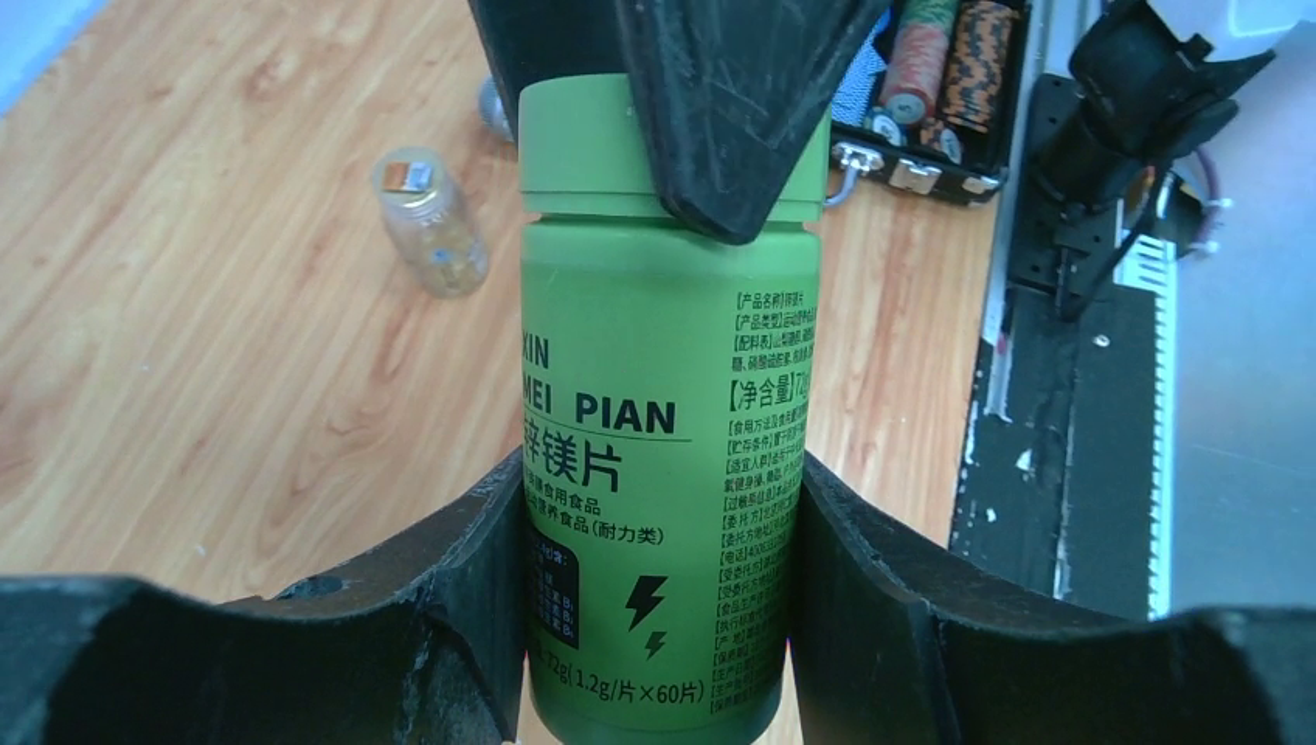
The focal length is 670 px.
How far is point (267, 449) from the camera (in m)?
0.398
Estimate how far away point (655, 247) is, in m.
0.090
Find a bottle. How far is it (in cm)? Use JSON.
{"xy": [669, 314], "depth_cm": 9.2}
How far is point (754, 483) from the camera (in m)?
0.101
